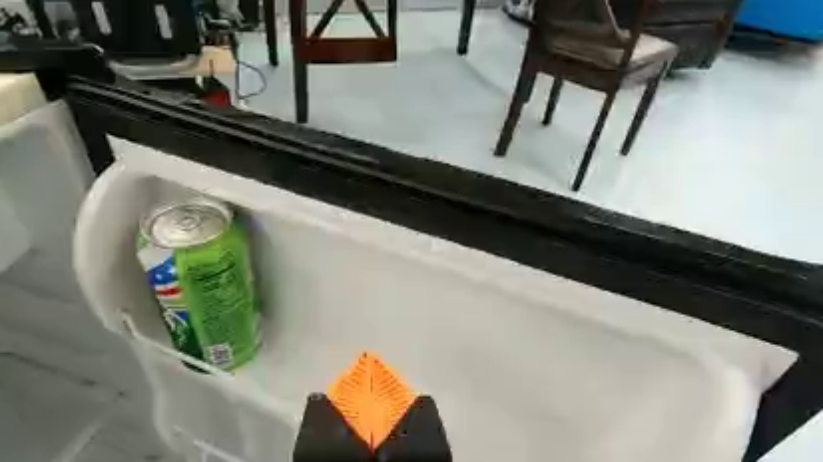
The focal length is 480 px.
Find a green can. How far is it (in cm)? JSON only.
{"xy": [192, 245], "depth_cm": 28.5}
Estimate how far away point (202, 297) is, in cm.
29.9
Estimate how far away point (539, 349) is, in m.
0.286
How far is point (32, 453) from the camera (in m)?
0.567
